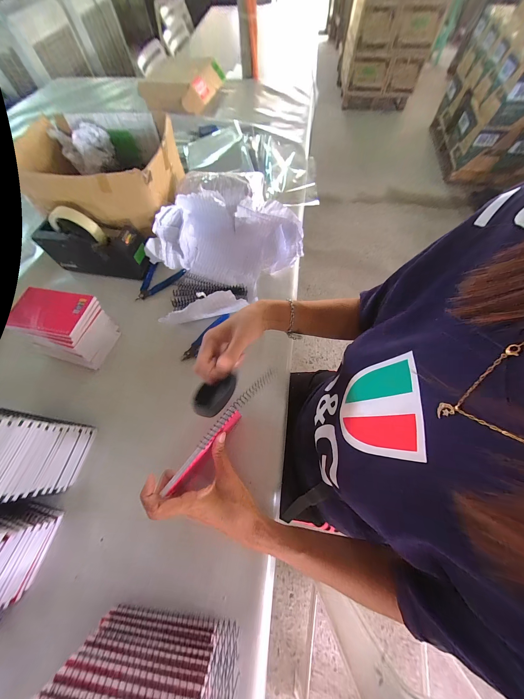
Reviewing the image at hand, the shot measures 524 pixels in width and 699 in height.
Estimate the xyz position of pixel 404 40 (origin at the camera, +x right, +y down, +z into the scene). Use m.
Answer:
(0.967, -2.097, 1.522)

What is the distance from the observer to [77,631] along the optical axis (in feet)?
0.833

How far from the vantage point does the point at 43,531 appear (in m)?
0.296

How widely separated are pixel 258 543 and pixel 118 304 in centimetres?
49.4

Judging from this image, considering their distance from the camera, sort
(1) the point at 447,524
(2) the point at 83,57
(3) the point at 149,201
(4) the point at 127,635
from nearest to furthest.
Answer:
1. (1) the point at 447,524
2. (4) the point at 127,635
3. (3) the point at 149,201
4. (2) the point at 83,57

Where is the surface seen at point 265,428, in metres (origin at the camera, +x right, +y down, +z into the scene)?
(0.005, 0.138, 0.390)

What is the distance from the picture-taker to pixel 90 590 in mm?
278

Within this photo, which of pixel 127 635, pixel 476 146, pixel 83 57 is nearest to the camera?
pixel 127 635

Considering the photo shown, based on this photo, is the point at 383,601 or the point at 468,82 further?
the point at 468,82

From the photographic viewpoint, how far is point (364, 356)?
279 mm

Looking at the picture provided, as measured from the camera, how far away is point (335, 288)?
4.581ft

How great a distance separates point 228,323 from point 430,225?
192.0 cm

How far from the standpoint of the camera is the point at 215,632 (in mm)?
260

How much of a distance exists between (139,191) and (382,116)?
2.629 meters

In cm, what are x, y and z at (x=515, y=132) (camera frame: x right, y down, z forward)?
(142.3, -122.0, 125.7)

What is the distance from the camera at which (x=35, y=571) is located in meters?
0.295

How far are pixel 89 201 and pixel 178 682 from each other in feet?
2.220

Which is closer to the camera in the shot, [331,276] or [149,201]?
[149,201]

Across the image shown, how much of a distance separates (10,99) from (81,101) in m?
0.509

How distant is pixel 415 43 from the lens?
1.555m

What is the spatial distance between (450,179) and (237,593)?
2.395 metres

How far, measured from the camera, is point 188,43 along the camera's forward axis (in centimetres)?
141.4

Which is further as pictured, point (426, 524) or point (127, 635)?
point (127, 635)
